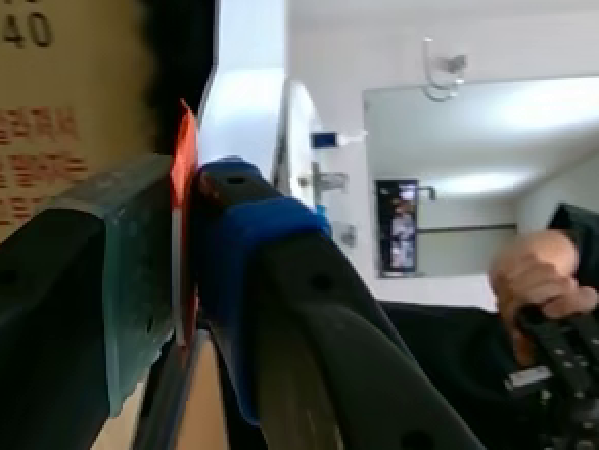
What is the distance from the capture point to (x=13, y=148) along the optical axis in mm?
140

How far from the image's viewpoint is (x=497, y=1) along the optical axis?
88.71 inches

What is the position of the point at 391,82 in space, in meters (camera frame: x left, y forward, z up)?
(-0.277, 2.423, 0.433)

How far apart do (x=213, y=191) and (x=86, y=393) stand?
33mm

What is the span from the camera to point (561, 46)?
7.653ft

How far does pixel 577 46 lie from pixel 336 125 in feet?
2.43

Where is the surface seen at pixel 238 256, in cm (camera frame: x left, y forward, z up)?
(0.8, 10.0, -0.4)

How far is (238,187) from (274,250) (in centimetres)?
2.0

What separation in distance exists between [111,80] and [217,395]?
22.48 inches

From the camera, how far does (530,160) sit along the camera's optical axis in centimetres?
282.8

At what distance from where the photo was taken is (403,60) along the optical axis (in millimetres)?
2420

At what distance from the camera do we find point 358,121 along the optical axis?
242.6cm

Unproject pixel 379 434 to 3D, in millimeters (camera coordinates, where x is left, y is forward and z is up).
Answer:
(-7, 69, -18)

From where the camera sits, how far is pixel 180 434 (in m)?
0.55

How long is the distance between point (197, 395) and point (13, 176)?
1.581 feet

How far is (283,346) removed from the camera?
0.09 m

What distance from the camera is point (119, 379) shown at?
0.348 feet
